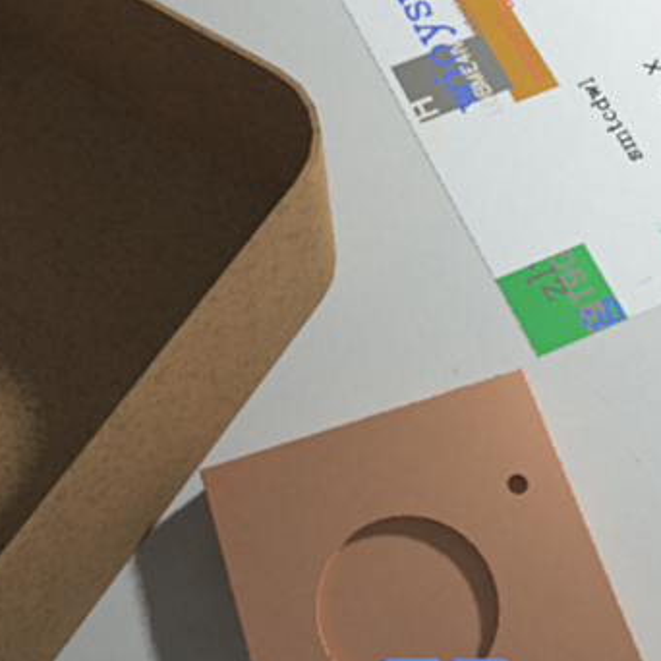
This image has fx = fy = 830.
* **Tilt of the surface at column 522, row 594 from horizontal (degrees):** 0
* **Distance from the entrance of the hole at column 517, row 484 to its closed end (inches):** 0.2
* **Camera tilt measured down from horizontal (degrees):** 67
